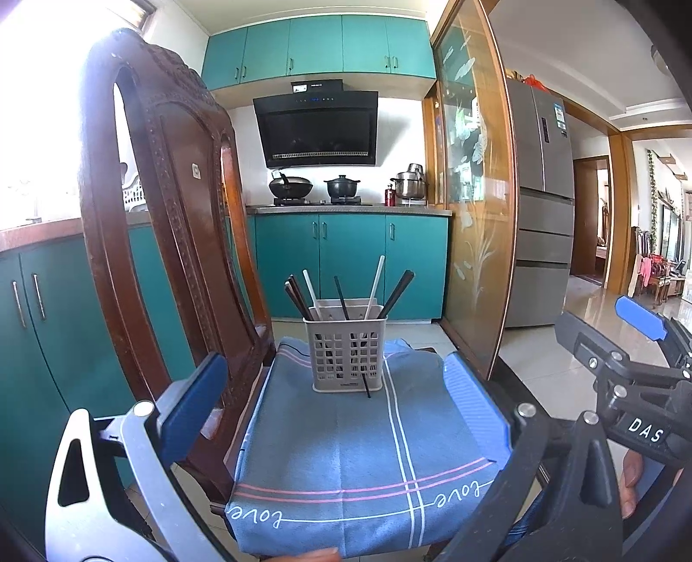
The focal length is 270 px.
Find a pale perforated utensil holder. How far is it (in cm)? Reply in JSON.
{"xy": [346, 355], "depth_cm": 46.8}
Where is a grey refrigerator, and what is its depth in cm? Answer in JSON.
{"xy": [541, 208], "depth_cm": 137.4}
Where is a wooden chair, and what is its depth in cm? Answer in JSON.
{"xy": [173, 195], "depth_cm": 27.5}
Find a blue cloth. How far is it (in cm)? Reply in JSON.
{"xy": [346, 454], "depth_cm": 32.9}
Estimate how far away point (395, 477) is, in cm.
27.9
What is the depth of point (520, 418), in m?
0.058
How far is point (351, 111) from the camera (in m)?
1.666
